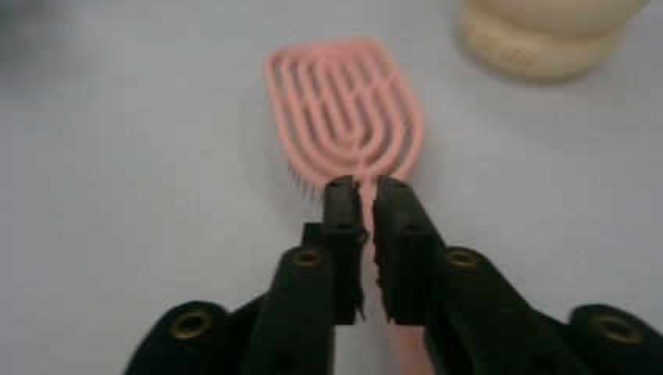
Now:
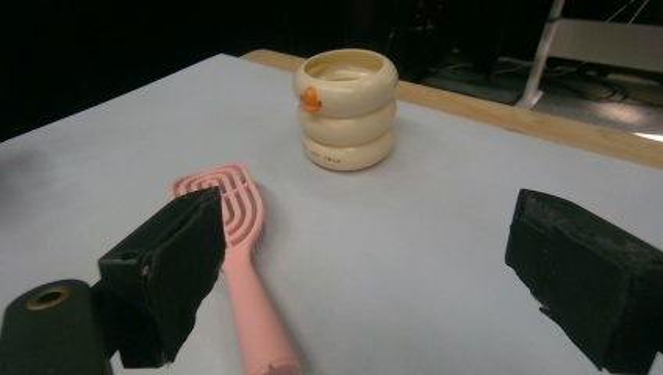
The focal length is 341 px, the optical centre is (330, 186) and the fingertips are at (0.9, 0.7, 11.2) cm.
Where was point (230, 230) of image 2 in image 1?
[370, 154]
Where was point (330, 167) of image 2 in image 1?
[504, 68]
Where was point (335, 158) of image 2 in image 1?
[525, 54]
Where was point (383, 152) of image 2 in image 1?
[598, 57]
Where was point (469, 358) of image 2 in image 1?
out of view
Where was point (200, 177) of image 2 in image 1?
[311, 53]
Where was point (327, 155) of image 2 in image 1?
[513, 46]
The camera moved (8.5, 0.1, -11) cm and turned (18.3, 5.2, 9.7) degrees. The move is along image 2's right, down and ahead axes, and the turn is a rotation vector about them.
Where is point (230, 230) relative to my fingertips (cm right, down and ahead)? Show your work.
Same point in image 1: (370, 154)
Lens distortion: small
Corrected for the turn = (370, 154) rotated by (-18.3, -5.2, -9.7) degrees = (343, 260)
Parallax in x = 343 - 230 = 113 px
Pixels from centre = 343 - 330 = 13 px
Depth = (focal length × move right - pixels from centre × move ahead) / parallax = (341 × 8.5 - 13 × (-11)) / 113 = (2898.5 - (-143)) / 113 = 3041.5 / 113 = 26.9 cm
Right of the camera = (x - centre x) × depth / focal length = (230 - 330) × 26.9 / 341 = -7.9 cm
Down from the camera = (y - centre y) × depth / focal length = (230 - 186) × 26.9 / 341 = 3.5 cm
Offset = (right, down, depth) - fingertips = (-7.9, 3.5, 26.9) - (0.9, 0.7, 11.2) = (-8.8, 2.8, 15.7) cm
If I closed now, would that point be between the fingertips? no
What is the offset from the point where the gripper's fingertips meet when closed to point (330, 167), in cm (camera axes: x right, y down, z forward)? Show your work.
Same point in image 1: (504, 68)
Lens distortion: small
Corrected for the turn = (504, 68) rotated by (-18.3, -5.2, -9.7) degrees = (446, 161)
Parallax in x = 446 - 330 = 116 px
Pixels from centre = 446 - 330 = 116 px
Depth = (focal length × move right - pixels from centre × move ahead) / parallax = (341 × 8.5 - 116 × (-11)) / 116 = (2898.5 - (-1276)) / 116 = 4174.5 / 116 = 36.0 cm
Right of the camera = (x - centre x) × depth / focal length = (330 - 330) × 36.0 / 341 = 0.0 cm
Down from the camera = (y - centre y) × depth / focal length = (167 - 186) × 36.0 / 341 = -2.0 cm
Offset = (right, down, depth) - fingertips = (0.0, -2.0, 36.0) - (0.9, 0.7, 11.2) = (-0.9, -2.7, 24.8) cm
If I closed now, would that point be between the fingertips? no
